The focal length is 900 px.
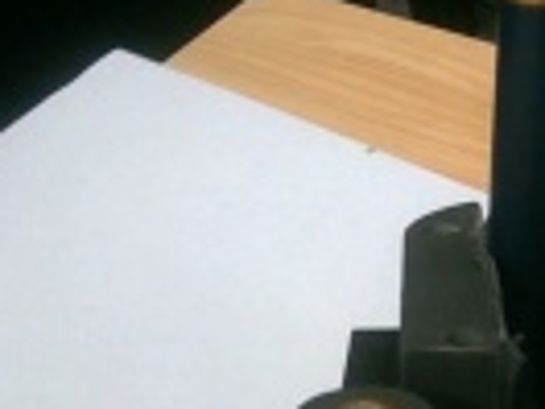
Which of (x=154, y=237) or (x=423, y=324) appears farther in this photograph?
(x=154, y=237)

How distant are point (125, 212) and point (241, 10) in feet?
0.632

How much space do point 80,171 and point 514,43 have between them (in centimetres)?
37.9

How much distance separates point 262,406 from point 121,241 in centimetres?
12.3

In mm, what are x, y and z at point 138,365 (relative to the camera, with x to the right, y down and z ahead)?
(-49, 61, 347)

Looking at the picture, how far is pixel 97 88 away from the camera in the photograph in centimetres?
50.6

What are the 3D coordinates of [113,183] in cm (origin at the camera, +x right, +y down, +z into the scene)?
(-7.0, -0.8, 43.8)

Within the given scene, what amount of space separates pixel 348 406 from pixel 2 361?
0.324 metres

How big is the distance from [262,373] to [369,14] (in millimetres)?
256

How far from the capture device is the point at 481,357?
0.254 feet

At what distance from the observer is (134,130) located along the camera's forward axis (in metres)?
0.466

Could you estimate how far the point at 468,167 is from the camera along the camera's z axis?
0.391 metres

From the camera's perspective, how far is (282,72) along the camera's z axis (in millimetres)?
496

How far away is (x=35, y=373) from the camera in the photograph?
36.4 cm

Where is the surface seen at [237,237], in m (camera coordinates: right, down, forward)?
(-0.013, 0.014, 0.380)

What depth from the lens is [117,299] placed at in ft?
1.244

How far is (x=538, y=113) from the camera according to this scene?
3.64 inches

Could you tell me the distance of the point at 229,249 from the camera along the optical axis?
376 mm

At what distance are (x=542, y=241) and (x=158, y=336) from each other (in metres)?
0.273

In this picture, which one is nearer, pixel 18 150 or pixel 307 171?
pixel 307 171

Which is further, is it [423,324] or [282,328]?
[282,328]

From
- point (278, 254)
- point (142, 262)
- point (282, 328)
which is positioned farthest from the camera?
point (142, 262)

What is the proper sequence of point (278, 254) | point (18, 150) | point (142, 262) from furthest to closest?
point (18, 150)
point (142, 262)
point (278, 254)
